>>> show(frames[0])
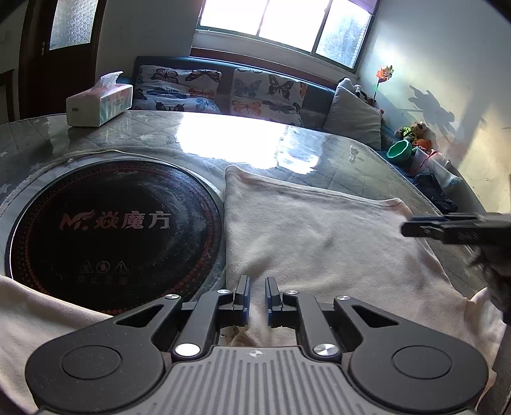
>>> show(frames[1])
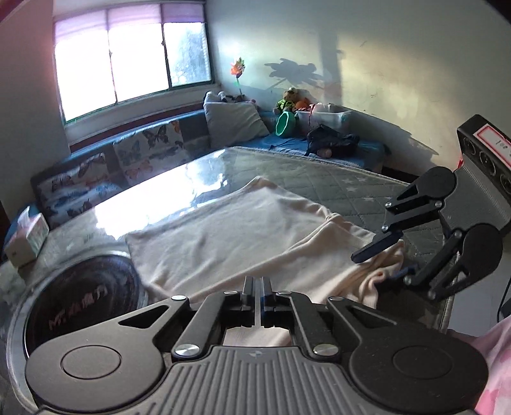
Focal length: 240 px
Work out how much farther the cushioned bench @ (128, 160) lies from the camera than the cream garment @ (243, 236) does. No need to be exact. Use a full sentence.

The camera's distance to the cushioned bench @ (128, 160) is greater than its distance to the cream garment @ (243, 236) by 126 cm.

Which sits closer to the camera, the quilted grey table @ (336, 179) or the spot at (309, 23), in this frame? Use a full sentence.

Out of the quilted grey table @ (336, 179) and the spot at (309, 23), closest to the camera is the quilted grey table @ (336, 179).

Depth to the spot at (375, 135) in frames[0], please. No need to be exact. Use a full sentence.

The camera is separated from the spot at (375, 135) in frames[0] by 188 cm.

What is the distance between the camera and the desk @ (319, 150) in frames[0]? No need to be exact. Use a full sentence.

The desk @ (319, 150) in frames[0] is at a depth of 45 cm.

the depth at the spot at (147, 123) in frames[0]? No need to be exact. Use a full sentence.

The spot at (147, 123) in frames[0] lies at roughly 36 cm from the camera.

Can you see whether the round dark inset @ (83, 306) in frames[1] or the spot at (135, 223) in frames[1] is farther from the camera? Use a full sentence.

As for the round dark inset @ (83, 306) in frames[1] and the spot at (135, 223) in frames[1], the farther away is the spot at (135, 223) in frames[1].

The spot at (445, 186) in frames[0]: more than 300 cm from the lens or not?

No

